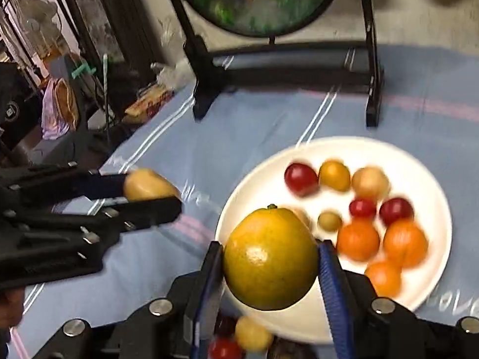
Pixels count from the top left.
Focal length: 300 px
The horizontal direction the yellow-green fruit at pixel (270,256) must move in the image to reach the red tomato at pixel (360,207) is right.
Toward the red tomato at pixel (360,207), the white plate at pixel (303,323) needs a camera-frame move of 3 inches right, 4 inches up and 2 inches forward.
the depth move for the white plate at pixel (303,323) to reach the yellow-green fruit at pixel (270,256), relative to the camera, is closer
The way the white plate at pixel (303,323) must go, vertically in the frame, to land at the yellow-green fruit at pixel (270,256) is up.
